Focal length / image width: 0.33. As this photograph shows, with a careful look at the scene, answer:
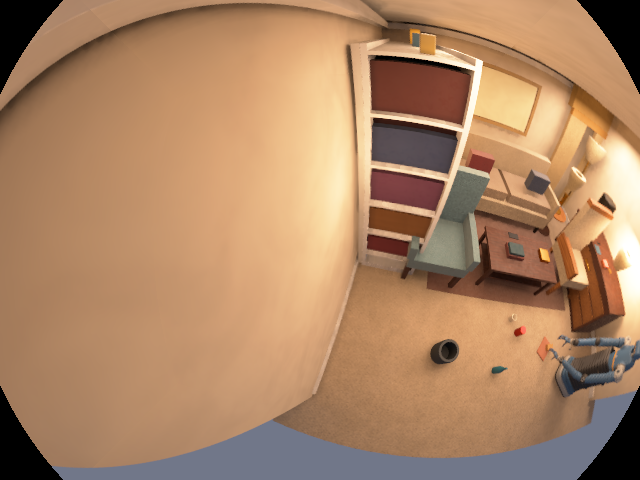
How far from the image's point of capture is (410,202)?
1.631 meters

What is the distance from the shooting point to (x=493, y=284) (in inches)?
84.03

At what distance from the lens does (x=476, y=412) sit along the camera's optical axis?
4.320 feet

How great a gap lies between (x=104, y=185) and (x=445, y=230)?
263.2cm

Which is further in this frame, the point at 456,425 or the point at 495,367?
the point at 495,367

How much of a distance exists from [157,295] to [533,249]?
3.467 meters

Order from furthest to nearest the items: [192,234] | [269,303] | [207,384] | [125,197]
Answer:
[269,303]
[207,384]
[192,234]
[125,197]

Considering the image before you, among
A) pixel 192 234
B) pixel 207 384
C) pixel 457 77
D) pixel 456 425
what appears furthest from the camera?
pixel 456 425

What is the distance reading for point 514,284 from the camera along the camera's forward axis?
80.47 inches

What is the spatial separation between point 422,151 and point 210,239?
1376 millimetres

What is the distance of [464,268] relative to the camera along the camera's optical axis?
185.3 centimetres

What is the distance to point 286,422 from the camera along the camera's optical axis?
1652 mm

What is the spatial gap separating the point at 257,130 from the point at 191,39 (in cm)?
25.9

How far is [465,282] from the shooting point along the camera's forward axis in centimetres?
224.8

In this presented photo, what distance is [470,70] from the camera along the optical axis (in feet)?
2.226

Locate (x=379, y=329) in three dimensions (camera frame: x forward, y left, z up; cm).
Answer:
(215.1, -66.2, -99.6)

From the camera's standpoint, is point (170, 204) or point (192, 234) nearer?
point (170, 204)

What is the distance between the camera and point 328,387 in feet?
6.088

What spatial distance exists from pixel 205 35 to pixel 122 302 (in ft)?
1.449

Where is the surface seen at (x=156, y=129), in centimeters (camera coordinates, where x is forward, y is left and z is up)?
(20.5, 22.9, 15.5)

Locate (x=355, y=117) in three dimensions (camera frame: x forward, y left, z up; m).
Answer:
(1.265, -0.242, 0.835)

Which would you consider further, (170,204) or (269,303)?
(269,303)

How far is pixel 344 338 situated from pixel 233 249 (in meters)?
2.070
